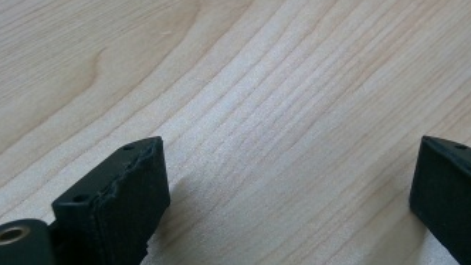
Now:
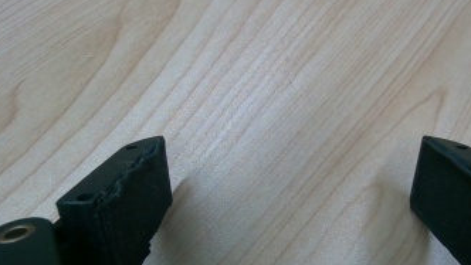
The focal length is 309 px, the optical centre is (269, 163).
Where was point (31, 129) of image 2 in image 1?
[108, 95]
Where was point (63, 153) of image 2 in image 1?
[135, 122]
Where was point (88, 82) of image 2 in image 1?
[165, 58]
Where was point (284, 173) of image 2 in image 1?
[347, 173]
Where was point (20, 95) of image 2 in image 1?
[101, 61]
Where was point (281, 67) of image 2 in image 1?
[353, 68]
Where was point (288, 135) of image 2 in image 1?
[354, 136]
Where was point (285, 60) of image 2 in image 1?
[358, 61]
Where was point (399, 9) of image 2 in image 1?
out of view
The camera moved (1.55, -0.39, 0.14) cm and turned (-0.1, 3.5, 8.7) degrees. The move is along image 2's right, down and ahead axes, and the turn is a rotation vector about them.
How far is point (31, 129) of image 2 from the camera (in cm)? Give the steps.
In image 1: (108, 95)
Lens distortion: small
Corrected for the turn = (108, 95) rotated by (0.1, -3.5, -8.7) degrees = (74, 120)
Shift in x = 74 - 31 = 43 px
Pixels from centre = 74 - 269 = -195 px
Depth = (focal length * move right - pixels from centre * move ahead) / shift = (309 * 1.55 - (-195) * 0.14) / 43 = (478.95 - (-27.3)) / 43 = 506.25 / 43 = 11.8 cm
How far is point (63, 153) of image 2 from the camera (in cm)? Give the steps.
In image 1: (135, 122)
Lens distortion: small
Corrected for the turn = (135, 122) rotated by (0.1, -3.5, -8.7) degrees = (107, 143)
Shift in x = 107 - 63 = 44 px
Pixels from centre = 107 - 269 = -162 px
Depth = (focal length * move right - pixels from centre * move ahead) / shift = (309 * 1.55 - (-162) * 0.14) / 44 = (478.95 - (-22.68)) / 44 = 501.63 / 44 = 11.4 cm
